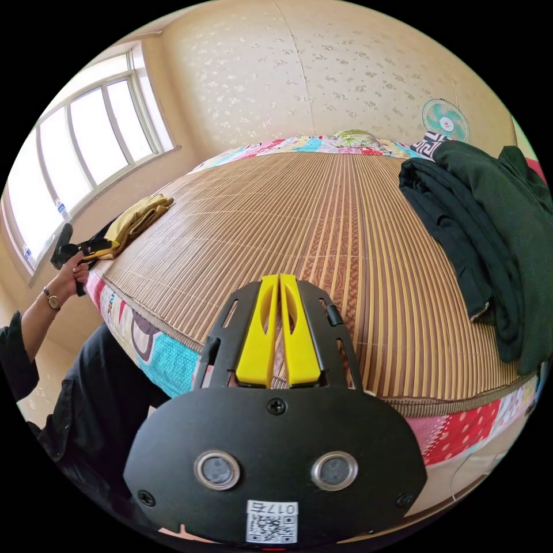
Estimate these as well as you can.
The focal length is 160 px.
**From the camera, how far is point (208, 273) in m?**
about 0.234 m

**Where along the depth axis is point (353, 411), counting from the camera in m?**
about 0.040 m

**Give me the depth of point (353, 173). Answer in m.**
about 0.433 m

**I'd like the distance from the camera to point (400, 266). Answer in m.**
about 0.177 m

**Is point (374, 161) nearer to the camera than point (136, 347), or the other way round?**
point (136, 347)

**please estimate depth for point (184, 157)
Answer in m.**
about 1.579 m

